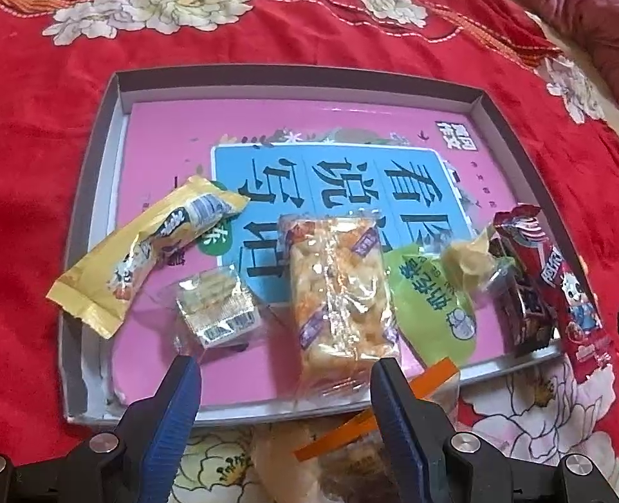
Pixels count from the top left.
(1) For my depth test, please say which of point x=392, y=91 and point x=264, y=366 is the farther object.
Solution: Point x=392, y=91
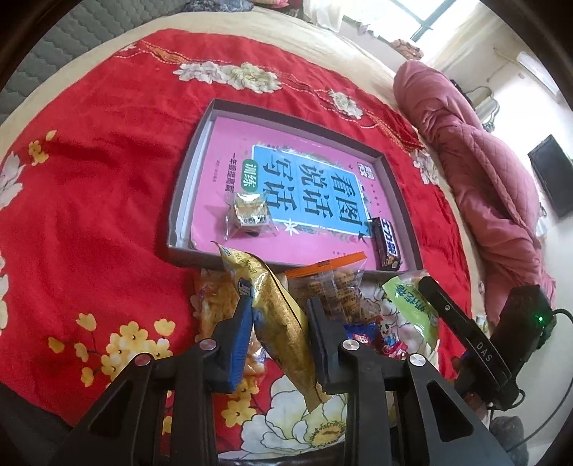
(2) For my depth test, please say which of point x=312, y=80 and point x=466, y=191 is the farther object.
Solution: Point x=466, y=191
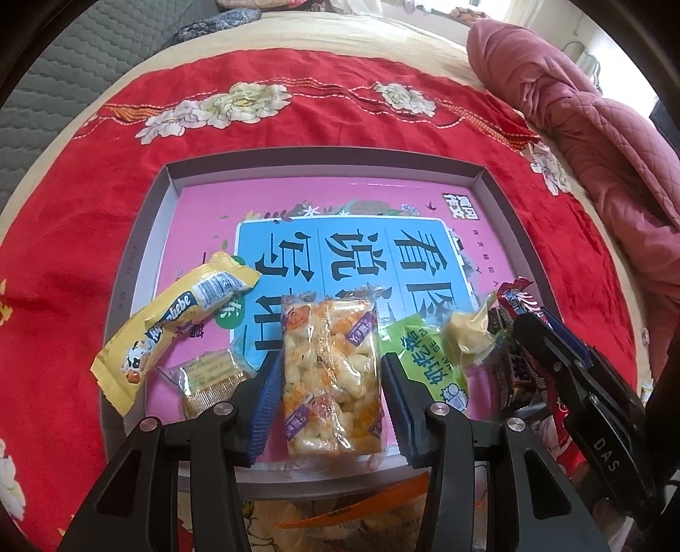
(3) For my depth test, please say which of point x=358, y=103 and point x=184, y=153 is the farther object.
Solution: Point x=358, y=103
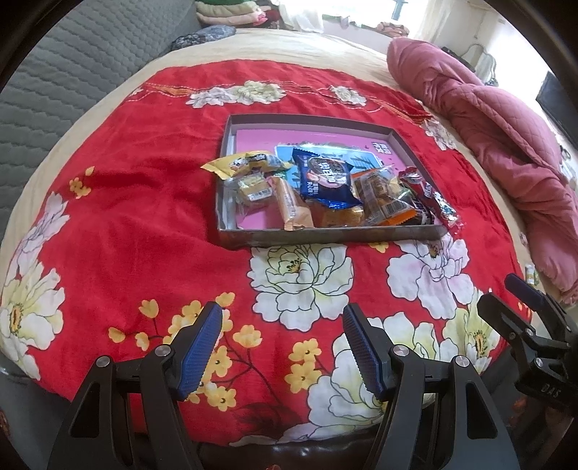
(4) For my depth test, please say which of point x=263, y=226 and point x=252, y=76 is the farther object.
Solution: Point x=252, y=76
